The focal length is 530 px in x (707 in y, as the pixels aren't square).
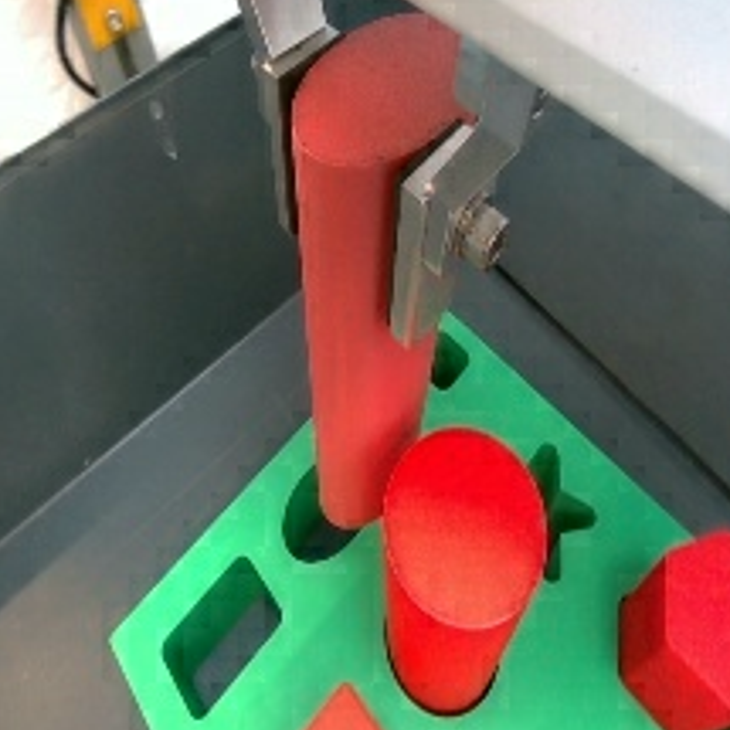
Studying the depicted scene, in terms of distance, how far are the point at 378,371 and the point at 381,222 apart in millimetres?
48

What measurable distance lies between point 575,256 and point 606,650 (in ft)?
0.657

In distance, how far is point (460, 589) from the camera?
0.513 ft

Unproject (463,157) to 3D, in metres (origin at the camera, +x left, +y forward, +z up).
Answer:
(-0.020, 0.110, 0.032)

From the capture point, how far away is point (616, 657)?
24.0 cm

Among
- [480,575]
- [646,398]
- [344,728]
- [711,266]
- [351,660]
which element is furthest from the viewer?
[646,398]

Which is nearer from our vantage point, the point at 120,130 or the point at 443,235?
the point at 443,235

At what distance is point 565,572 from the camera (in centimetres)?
25.7

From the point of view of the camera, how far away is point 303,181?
12.1 centimetres

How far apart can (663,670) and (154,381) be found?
0.310 meters

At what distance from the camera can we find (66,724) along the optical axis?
0.281m

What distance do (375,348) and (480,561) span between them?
2.24 inches

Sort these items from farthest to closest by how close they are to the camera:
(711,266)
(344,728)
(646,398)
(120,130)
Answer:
(646,398)
(711,266)
(120,130)
(344,728)

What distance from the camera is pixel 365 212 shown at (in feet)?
0.398

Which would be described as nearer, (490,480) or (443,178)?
(443,178)

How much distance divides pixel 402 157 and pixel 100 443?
0.309 m

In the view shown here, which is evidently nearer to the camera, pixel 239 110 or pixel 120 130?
pixel 120 130

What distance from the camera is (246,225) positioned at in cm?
36.3

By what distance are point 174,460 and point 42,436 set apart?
82 millimetres

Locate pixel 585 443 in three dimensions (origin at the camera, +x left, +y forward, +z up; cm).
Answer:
(-11.6, 28.6, -3.1)

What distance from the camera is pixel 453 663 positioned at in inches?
7.04

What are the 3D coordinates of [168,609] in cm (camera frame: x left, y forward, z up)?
(9.7, 25.7, -9.1)

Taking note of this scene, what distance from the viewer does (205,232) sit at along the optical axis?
13.65 inches
